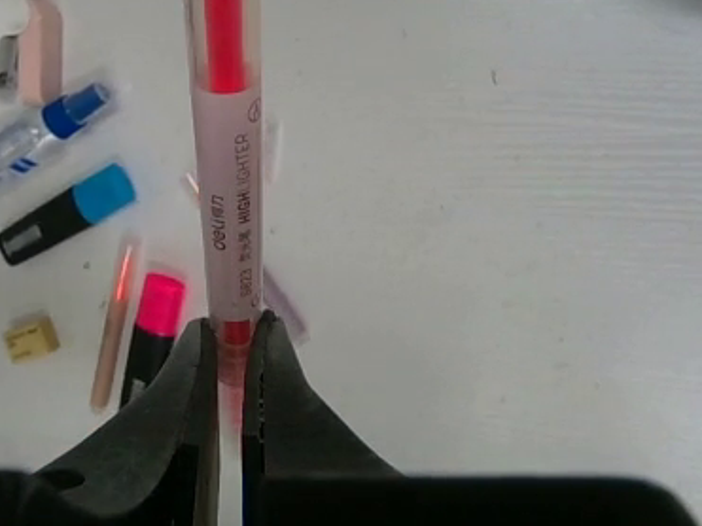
Question: Depth to the spot at pixel (x=326, y=125), please. In cm, please.
Answer: roughly 41.0 cm

Question: what depth is the spot at pixel (x=116, y=337) at
In cm, please.
Answer: roughly 46.1 cm

Question: From where this photo was taken, how far away is the spot at pixel (x=288, y=254)? In cm, please.
Answer: roughly 43.0 cm

Question: please estimate depth for the spot at pixel (x=615, y=112)
In cm, please.
Answer: roughly 37.8 cm

Question: Which of these two is further from the camera: the spot at pixel (x=19, y=420), the spot at pixel (x=464, y=263)?
Answer: the spot at pixel (x=19, y=420)

Question: What is the distance between the camera and the spot at pixel (x=163, y=95)? In cm, please.
Answer: roughly 42.6 cm

